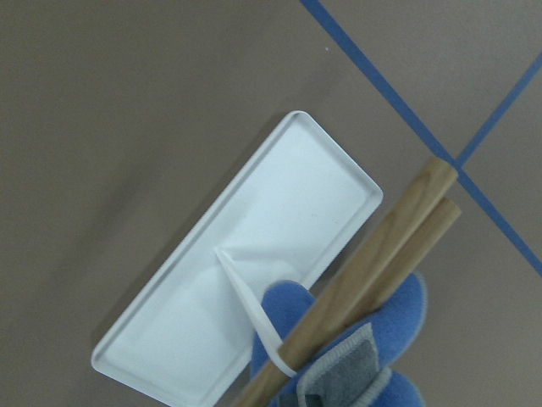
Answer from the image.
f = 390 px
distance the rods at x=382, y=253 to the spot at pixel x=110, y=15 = 8.1 inches
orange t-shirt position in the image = No orange t-shirt visible
